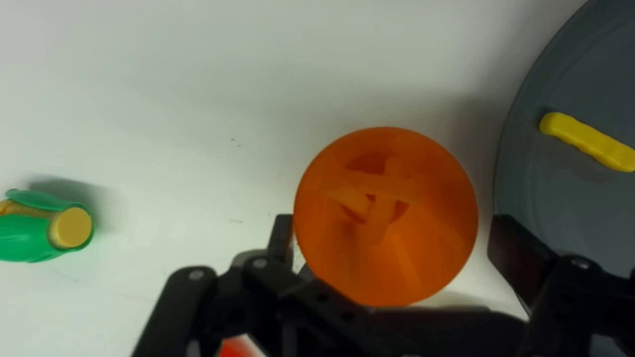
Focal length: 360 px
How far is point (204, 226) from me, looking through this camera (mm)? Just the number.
248
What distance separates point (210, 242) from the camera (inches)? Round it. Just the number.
10
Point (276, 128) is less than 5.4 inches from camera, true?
no
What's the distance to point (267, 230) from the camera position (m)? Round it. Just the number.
0.24
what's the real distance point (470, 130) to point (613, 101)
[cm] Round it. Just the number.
8
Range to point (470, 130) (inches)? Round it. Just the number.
9
